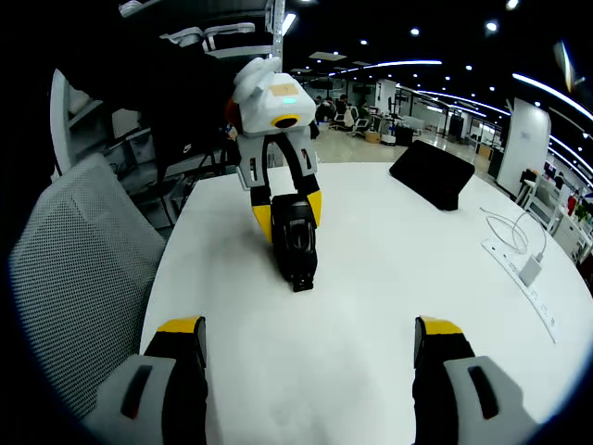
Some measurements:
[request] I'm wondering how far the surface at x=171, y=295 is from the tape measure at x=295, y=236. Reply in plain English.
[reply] Going straight from the tape measure at x=295, y=236 to the surface at x=171, y=295 covers 17.7 centimeters.
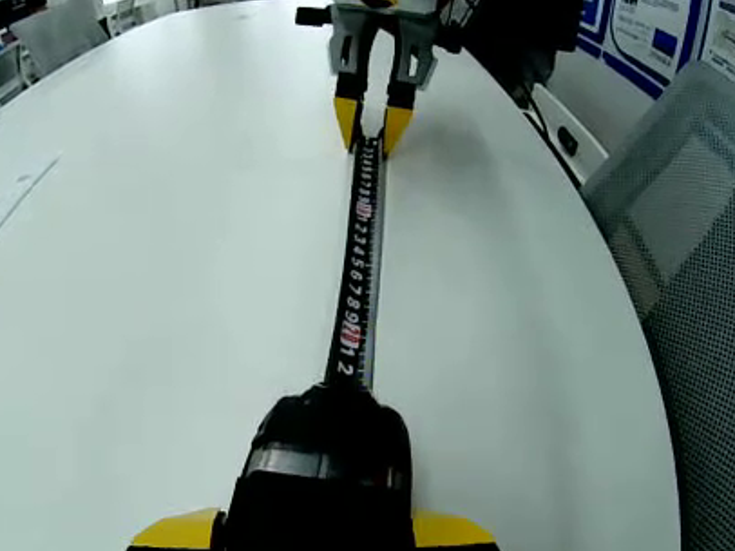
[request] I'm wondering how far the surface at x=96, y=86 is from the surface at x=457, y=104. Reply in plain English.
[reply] Going straight from the surface at x=457, y=104 to the surface at x=96, y=86 covers 63.9 centimeters.
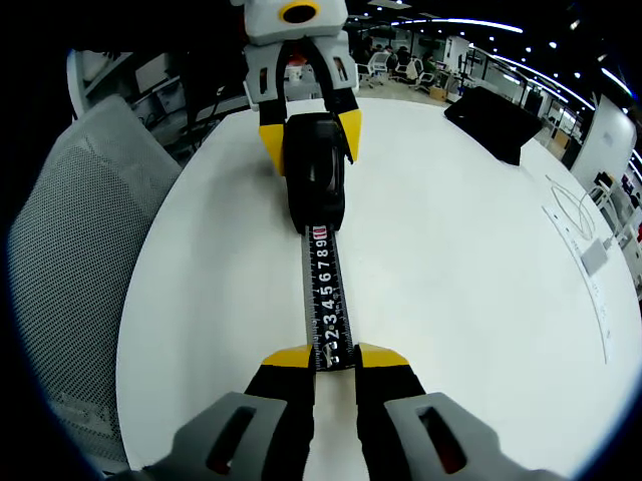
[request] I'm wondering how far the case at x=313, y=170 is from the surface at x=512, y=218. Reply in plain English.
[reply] Going straight from the surface at x=512, y=218 to the case at x=313, y=170 covers 24.3 centimeters.
